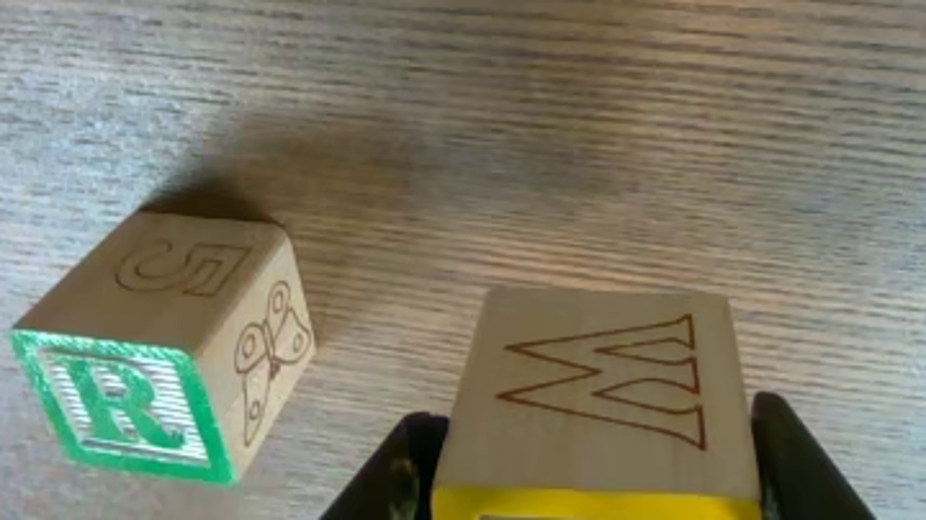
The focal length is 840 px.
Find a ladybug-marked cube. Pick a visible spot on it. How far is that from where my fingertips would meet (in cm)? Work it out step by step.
Where the fingertips would meet: at (567, 458), depth ≈ 9.5 cm
Ladybug-marked cube: at (165, 343), depth ≈ 11.8 cm
Forward = object depth - fingertip depth = 11.8 - 9.5 = 2.3 cm
Right of the fingertips ≈ -5.7 cm
Down from the fingertips ≈ -0.8 cm
Straight-line distance = √(forward² + right² + down²) = √(2.3² + (-5.7)² + (-0.8)²) = 6.2 cm
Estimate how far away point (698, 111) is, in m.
0.118
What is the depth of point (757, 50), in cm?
11.2
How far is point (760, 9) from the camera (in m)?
0.109
